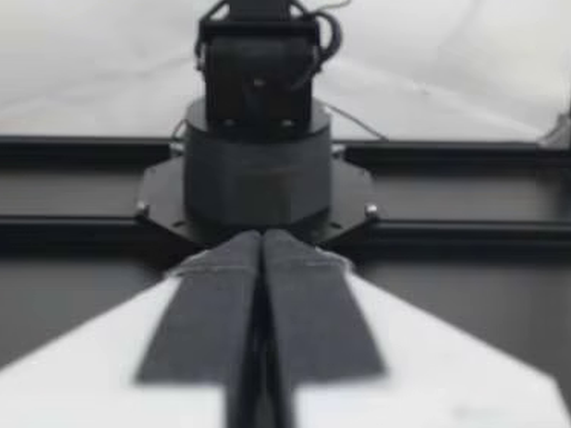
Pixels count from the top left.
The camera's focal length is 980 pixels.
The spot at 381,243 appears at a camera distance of 746 mm.
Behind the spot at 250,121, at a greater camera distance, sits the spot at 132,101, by 221 mm.
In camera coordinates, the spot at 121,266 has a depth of 717 mm.
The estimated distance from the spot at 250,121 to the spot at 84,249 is 160 mm.
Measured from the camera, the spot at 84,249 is 736 mm away.
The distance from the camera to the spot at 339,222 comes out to 725 mm.
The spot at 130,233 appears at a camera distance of 742 mm.
